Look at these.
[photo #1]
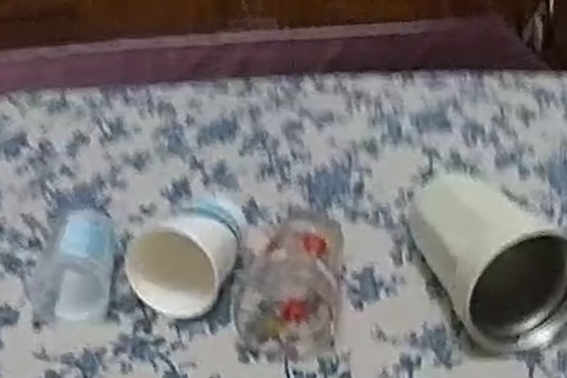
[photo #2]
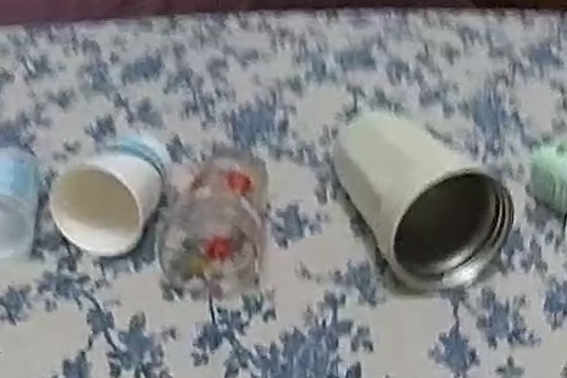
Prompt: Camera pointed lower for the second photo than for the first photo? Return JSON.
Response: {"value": "yes"}

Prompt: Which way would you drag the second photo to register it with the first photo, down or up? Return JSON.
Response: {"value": "down"}

